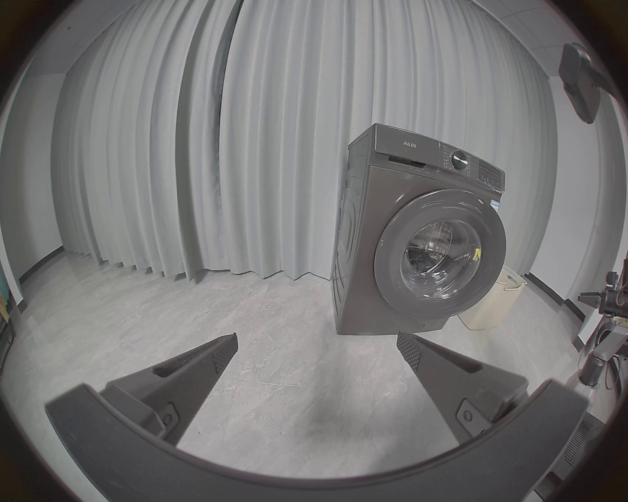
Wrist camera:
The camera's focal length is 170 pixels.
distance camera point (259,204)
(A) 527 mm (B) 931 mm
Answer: (B)
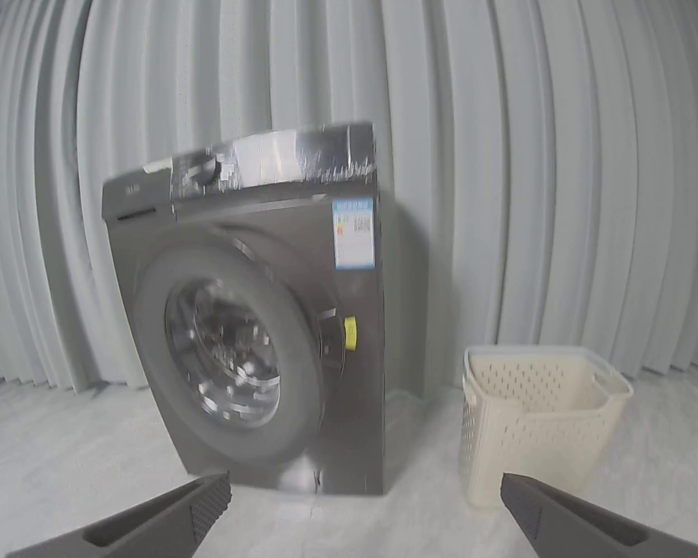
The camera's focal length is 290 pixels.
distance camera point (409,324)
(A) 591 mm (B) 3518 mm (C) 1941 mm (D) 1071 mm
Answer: (D)
